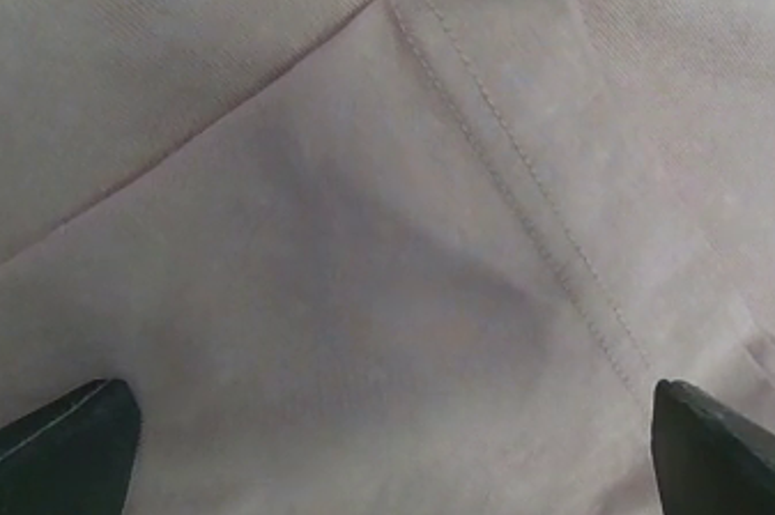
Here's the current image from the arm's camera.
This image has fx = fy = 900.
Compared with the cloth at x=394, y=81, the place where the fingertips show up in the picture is lower.
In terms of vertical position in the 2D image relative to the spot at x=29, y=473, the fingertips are further up.
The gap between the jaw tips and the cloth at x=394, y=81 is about 5 centimetres.
